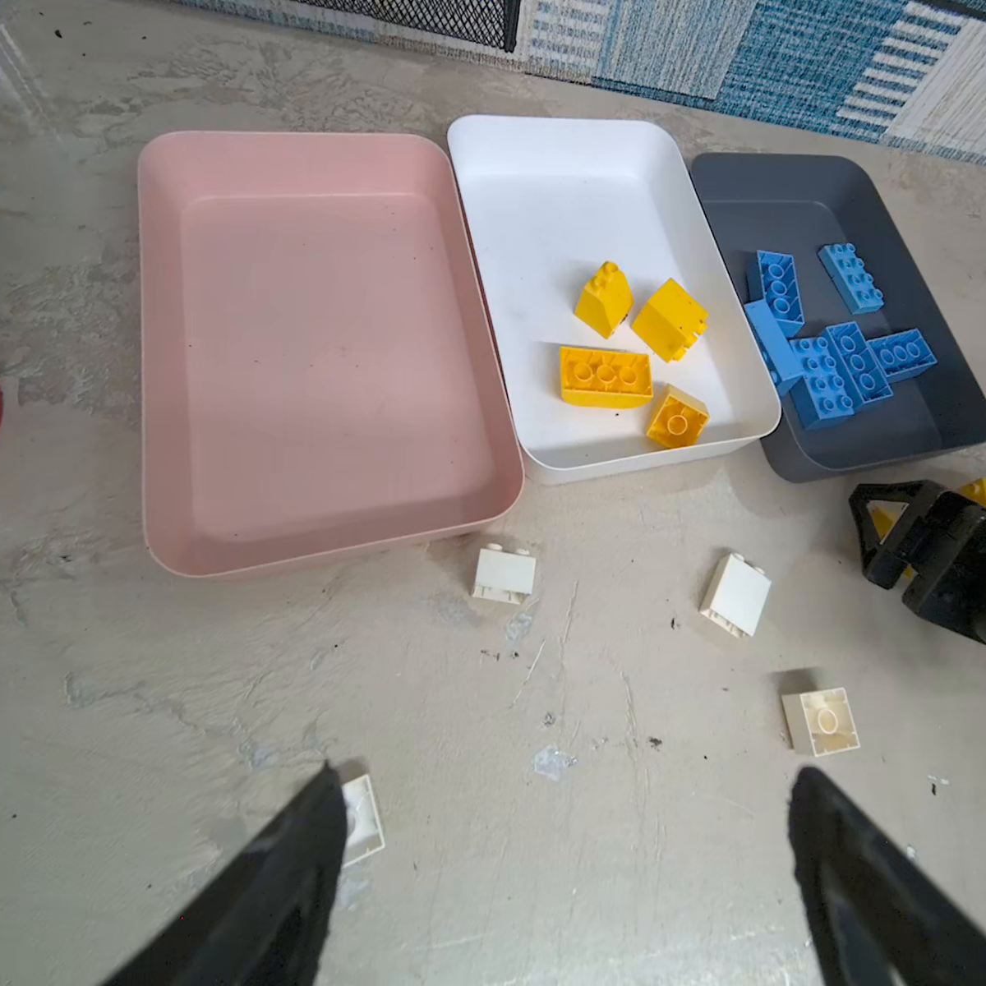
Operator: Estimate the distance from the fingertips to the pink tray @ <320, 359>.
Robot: 0.323 metres
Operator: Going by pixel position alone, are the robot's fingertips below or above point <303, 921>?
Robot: above
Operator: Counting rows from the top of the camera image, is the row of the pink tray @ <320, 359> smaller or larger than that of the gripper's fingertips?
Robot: smaller
